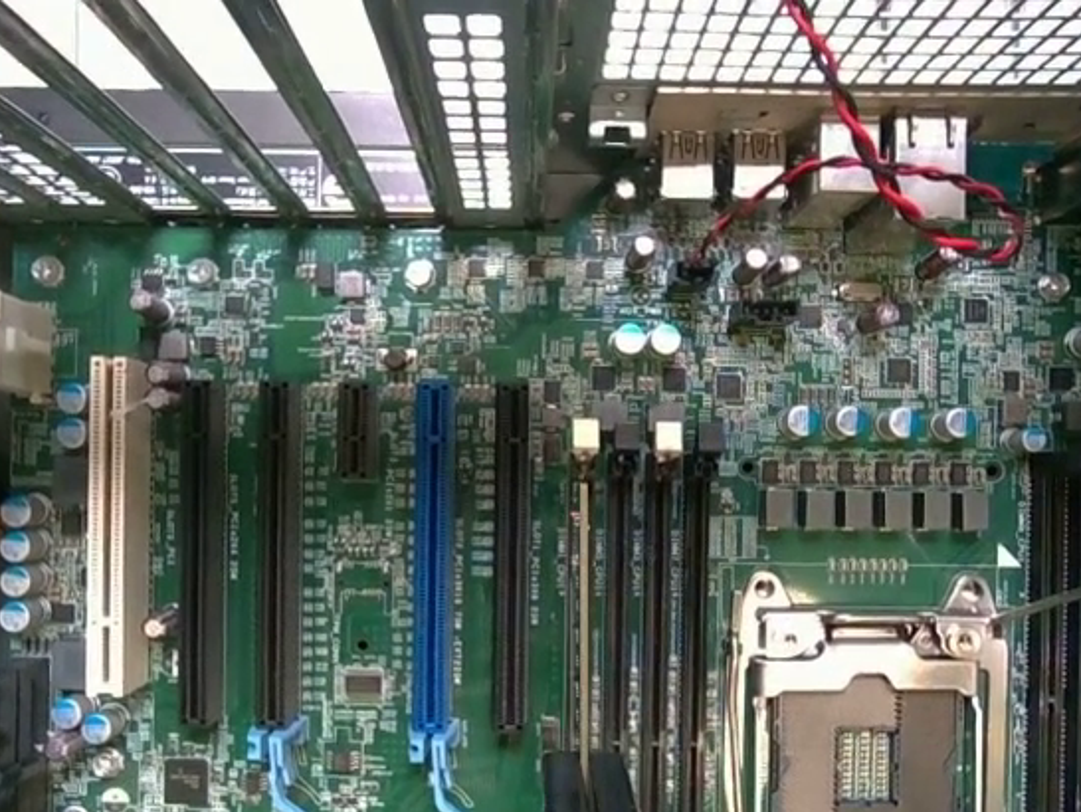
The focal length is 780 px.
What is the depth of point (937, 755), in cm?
20.7
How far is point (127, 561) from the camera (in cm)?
19.6
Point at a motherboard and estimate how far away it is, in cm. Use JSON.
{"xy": [424, 509], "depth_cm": 20.0}
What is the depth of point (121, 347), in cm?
20.8
